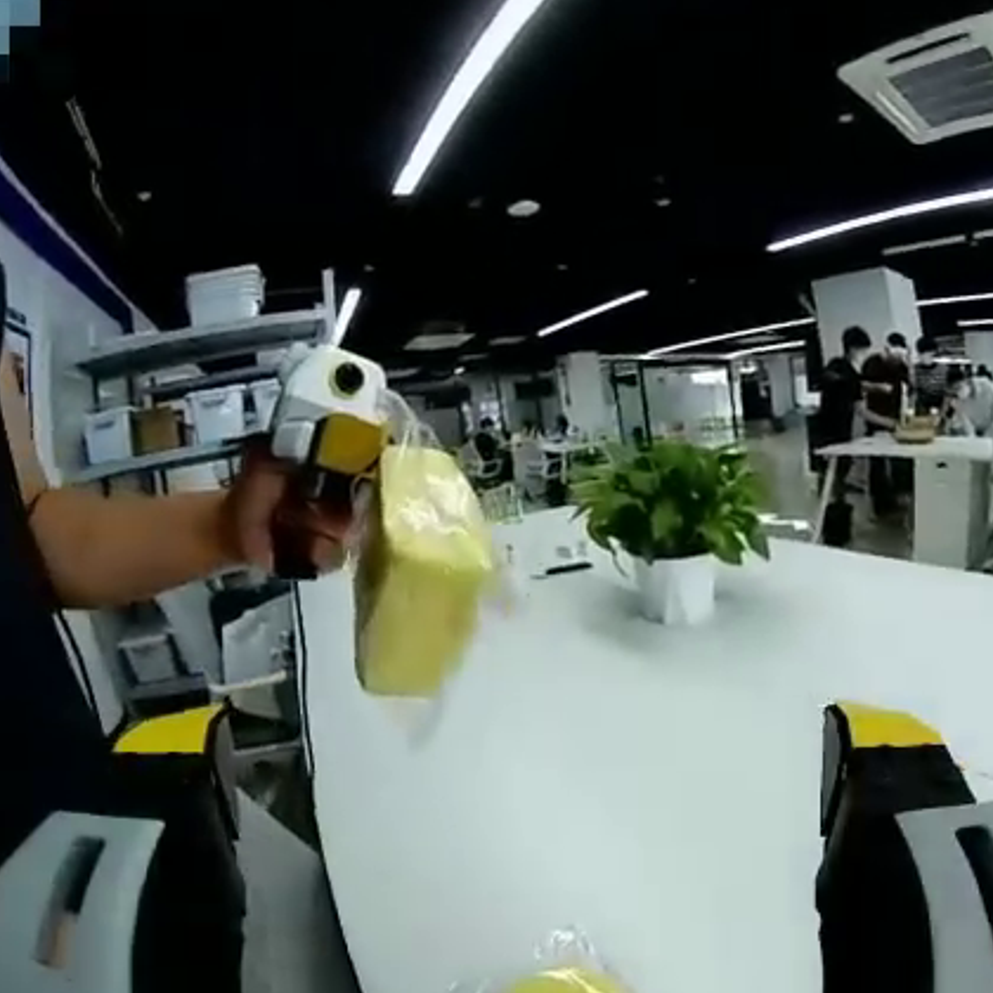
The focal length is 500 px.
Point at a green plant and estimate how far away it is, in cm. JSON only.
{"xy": [670, 500], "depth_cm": 76.0}
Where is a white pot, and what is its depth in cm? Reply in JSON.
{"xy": [675, 587], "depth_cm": 81.3}
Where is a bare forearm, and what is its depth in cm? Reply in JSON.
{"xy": [124, 547], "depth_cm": 28.6}
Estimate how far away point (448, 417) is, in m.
5.991
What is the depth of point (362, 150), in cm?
226.0
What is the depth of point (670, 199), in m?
3.236
